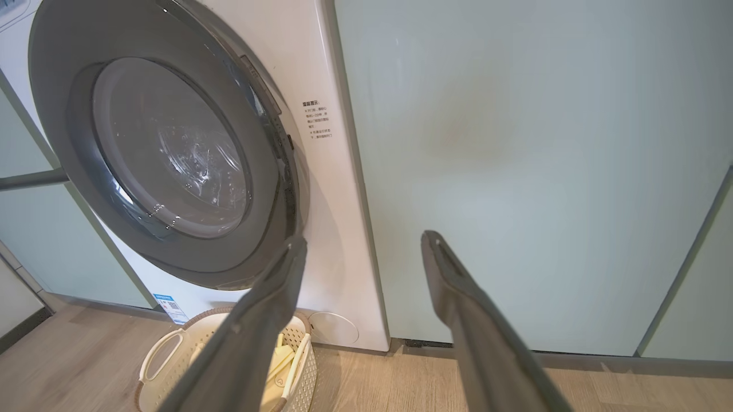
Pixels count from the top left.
Question: From where this photo was taken, how far away is the surface at (489,94) in centimetres? Format: JSON
Answer: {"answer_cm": 29.2}

Question: Check which of the surface at (673,151) and the surface at (394,383) is farther from the camera. Format: JSON
Answer: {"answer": "surface at (394,383)"}

Question: The surface at (335,389) is how far from the camera in centimetres? Format: JSON
Answer: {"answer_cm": 55.2}

Question: Compute the norm of the vector from the surface at (673,151) to the surface at (527,105). (Unit: centimetres) Format: JSON
Answer: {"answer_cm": 17.0}

Question: Depth reading at the surface at (486,107) in centimetres? Format: JSON
Answer: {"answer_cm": 30.0}

Question: How much farther off is the surface at (221,237) than the surface at (527,105) in centimetres? Format: JSON
Answer: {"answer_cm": 21.4}

Question: Length of the straight line joining the surface at (486,107) and the surface at (394,383) in centimetres? Format: JSON
Answer: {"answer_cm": 52.7}

